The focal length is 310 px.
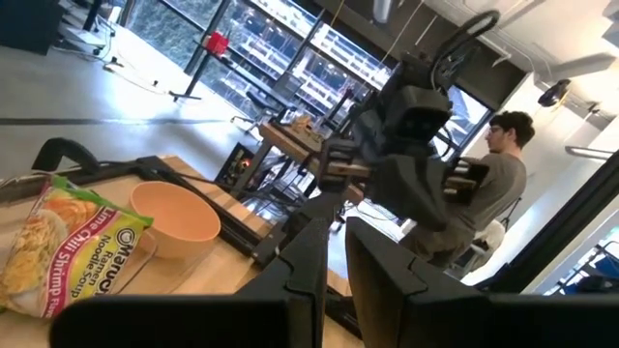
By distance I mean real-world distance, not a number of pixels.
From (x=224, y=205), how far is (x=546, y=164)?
471.4cm

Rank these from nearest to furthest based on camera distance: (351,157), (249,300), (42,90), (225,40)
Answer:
(249,300)
(351,157)
(42,90)
(225,40)

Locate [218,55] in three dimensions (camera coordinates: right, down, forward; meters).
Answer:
(-1.262, -1.645, 4.223)

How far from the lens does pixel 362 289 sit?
0.276ft

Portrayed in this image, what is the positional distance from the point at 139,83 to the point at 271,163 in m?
2.26

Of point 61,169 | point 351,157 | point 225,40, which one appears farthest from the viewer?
point 225,40

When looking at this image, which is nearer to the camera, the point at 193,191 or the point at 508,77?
the point at 193,191

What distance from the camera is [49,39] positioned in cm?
292.7

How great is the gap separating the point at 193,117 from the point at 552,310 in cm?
431.7

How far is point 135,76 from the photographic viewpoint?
3.86 m

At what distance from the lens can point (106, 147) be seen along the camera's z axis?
2287mm

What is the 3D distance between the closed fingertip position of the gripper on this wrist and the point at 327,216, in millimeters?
502

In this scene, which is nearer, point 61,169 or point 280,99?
point 61,169

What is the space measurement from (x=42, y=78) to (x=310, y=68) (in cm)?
291.5

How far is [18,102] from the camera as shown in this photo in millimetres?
2126

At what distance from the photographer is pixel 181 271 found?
1.664 ft

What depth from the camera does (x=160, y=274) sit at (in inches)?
18.71

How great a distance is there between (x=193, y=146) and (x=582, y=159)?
4651 mm

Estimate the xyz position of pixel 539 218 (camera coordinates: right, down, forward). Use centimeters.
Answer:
(287.4, 52.6, 392.2)

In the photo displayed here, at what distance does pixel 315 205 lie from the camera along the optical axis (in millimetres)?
621

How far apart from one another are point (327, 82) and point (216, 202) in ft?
12.67

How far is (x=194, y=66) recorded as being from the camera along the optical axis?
4.50 meters

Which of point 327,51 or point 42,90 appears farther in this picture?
point 327,51

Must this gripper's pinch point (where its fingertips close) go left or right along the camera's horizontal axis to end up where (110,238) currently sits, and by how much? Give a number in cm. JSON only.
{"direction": "left", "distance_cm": 23.4}

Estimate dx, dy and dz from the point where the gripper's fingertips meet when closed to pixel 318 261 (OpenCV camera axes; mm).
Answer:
(-8, 0, -38)

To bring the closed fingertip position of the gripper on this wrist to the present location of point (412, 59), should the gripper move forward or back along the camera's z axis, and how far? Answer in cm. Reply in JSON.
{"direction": "forward", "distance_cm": 25.4}

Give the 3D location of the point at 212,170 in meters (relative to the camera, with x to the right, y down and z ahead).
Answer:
(-0.942, -0.063, 2.978)
